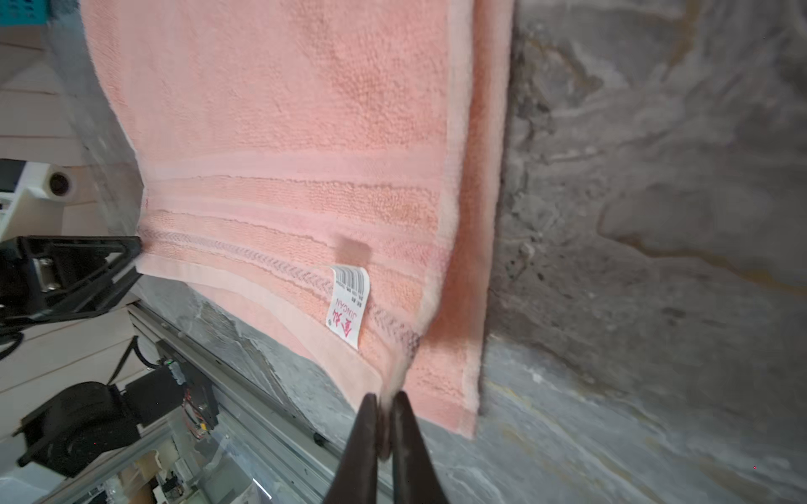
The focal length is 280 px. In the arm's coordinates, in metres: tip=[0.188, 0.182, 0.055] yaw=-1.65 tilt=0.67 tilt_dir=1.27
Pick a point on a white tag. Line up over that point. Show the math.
White tag: pixel (351, 279)
Going straight down, the gripper lands at: (437, 345)
Gap right in the image ≈ -0.042 m
Gap up in the image ≈ 0.021 m
Image right, in the arm's axes = (cos(yaw), sin(yaw)) = (cos(-1.65), sin(-1.65)) = (-0.079, -0.997)
Image up, in the arm's axes = (-sin(yaw), cos(yaw)) = (0.997, -0.079)
Move = gap right × image right + gap up × image up = -0.042 × (-0.079, -0.997) + 0.021 × (0.997, -0.079) = (0.024, 0.040) m
Target = tip + move = (0.188, 0.182) + (0.024, 0.040) = (0.212, 0.222) m
Length of the move = √(0.024² + 0.040²) = 0.047 m
Lined up already (within 0.02 m)? 0.047 ≥ 0.02, so no
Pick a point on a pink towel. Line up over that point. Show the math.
Pink towel: pixel (312, 119)
Going straight down, the gripper lands at: (437, 345)
Gap right in the image ≈ -0.054 m
Gap up in the image ≈ 0.087 m
Image right, in the arm's axes = (cos(yaw), sin(yaw)) = (cos(-1.65), sin(-1.65)) = (-0.079, -0.997)
Image up, in the arm's axes = (-sin(yaw), cos(yaw)) = (0.997, -0.079)
Move = gap right × image right + gap up × image up = -0.054 × (-0.079, -0.997) + 0.087 × (0.997, -0.079) = (0.091, 0.047) m
Target = tip + move = (0.188, 0.182) + (0.091, 0.047) = (0.279, 0.229) m
Length of the move = √(0.091² + 0.047²) = 0.102 m
Lined up already (within 0.02 m)? 0.102 ≥ 0.02, so no
